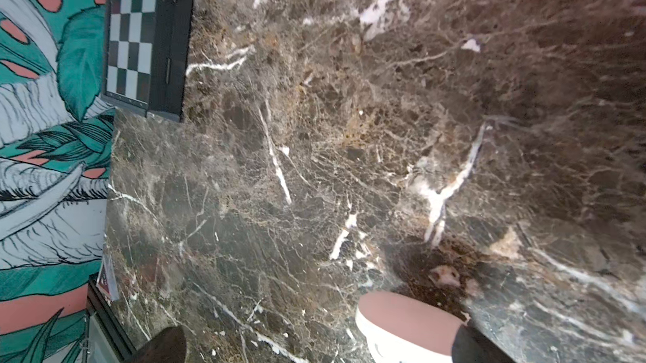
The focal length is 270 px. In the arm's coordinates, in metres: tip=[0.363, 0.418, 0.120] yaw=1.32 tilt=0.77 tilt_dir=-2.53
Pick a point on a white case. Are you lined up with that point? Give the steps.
White case: at (411, 337)
Going straight down, the gripper lands at: (405, 271)
Gap right in the image ≈ 0.019 m
Gap up in the image ≈ -0.014 m
Image right, in the arm's axes = (cos(yaw), sin(yaw)) = (cos(1.32), sin(1.32)) = (0.248, 0.969)
Image up, in the arm's axes = (-sin(yaw), cos(yaw)) = (-0.969, 0.248)
Move = gap right * image right + gap up * image up = 0.019 * (0.248, 0.969) + (-0.014) * (-0.969, 0.248) = (0.018, 0.015) m
Target = tip + move = (0.363, 0.418) + (0.018, 0.015) = (0.381, 0.433) m
Length of the move = sqrt(0.018^2 + 0.015^2) = 0.023 m
Lined up (within 0.02 m)? 0.023 >= 0.02, so no
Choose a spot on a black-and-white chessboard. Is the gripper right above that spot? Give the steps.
Black-and-white chessboard: at (147, 19)
Going straight down, the gripper lands at: (405, 271)
Gap right in the image ≈ -0.244 m
Gap up in the image ≈ 0.210 m
Image right, in the arm's axes = (cos(yaw), sin(yaw)) = (cos(1.32), sin(1.32)) = (0.248, 0.969)
Image up, in the arm's axes = (-sin(yaw), cos(yaw)) = (-0.969, 0.248)
Move = gap right * image right + gap up * image up = -0.244 * (0.248, 0.969) + 0.210 * (-0.969, 0.248) = (-0.264, -0.184) m
Target = tip + move = (0.363, 0.418) + (-0.264, -0.184) = (0.099, 0.234) m
Length of the move = sqrt((-0.264)^2 + (-0.184)^2) = 0.322 m
Lined up (within 0.02 m)? 0.322 >= 0.02, so no
